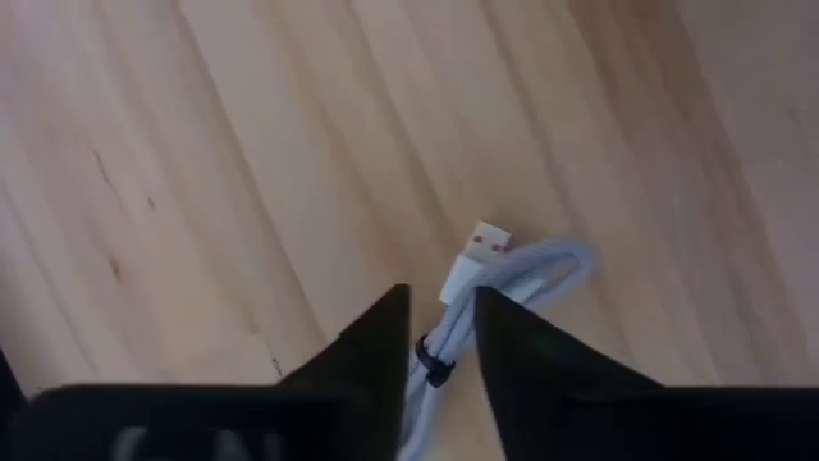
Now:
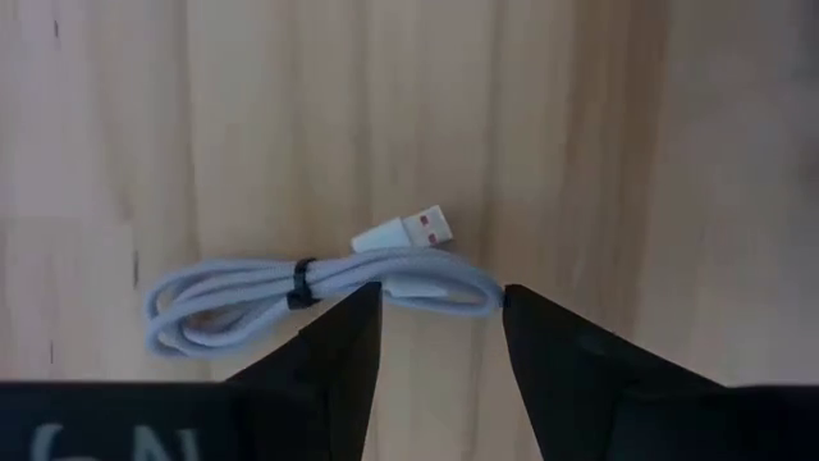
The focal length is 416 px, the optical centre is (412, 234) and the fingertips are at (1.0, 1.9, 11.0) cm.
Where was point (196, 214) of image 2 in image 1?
[307, 301]
